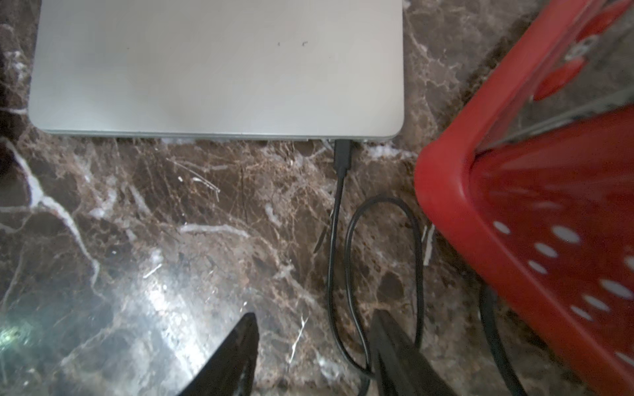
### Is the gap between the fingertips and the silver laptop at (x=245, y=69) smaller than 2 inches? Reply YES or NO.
NO

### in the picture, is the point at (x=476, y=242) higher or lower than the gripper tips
higher

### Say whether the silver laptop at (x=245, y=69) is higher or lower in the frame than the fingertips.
higher

